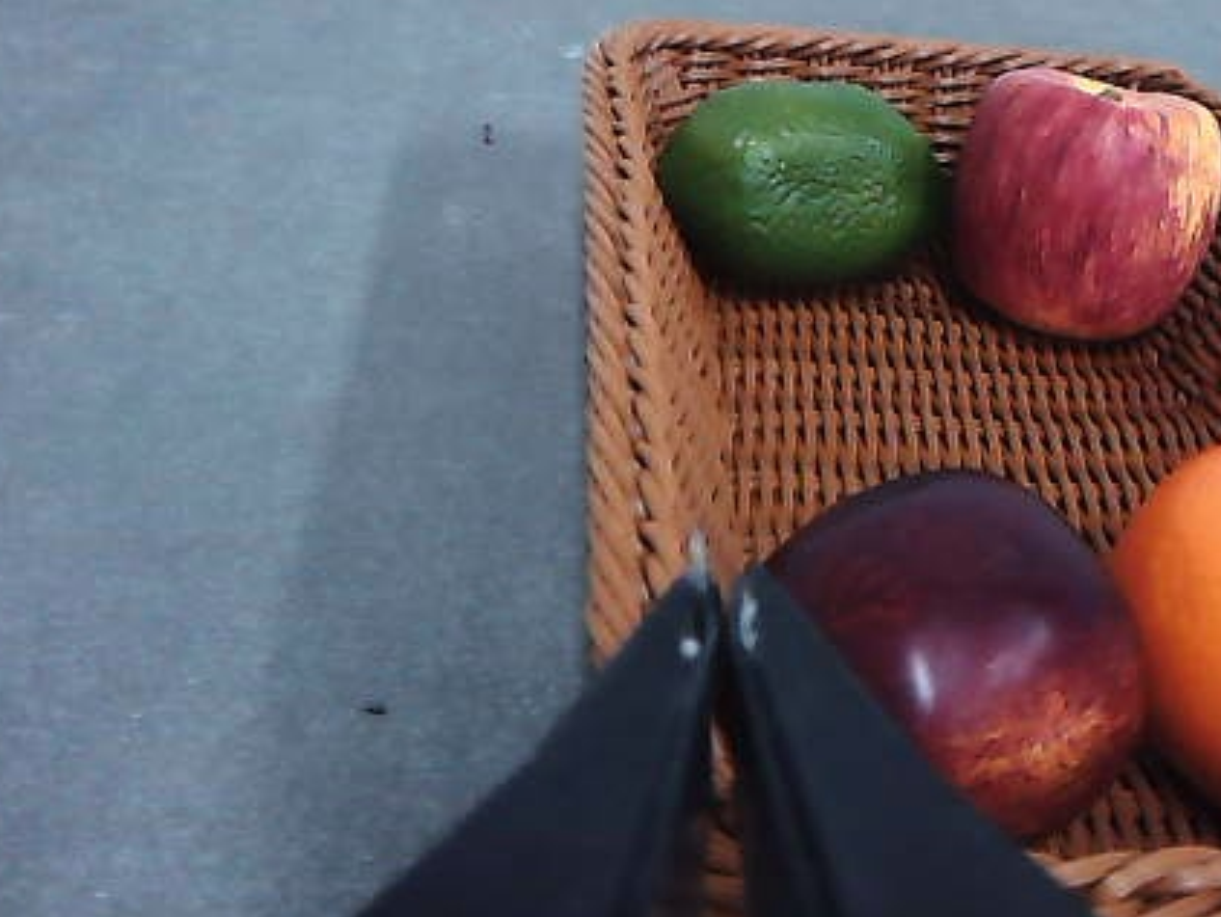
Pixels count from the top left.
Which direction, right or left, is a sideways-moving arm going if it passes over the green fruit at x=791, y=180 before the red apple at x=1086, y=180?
Right

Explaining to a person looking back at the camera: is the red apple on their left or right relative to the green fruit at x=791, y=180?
Left

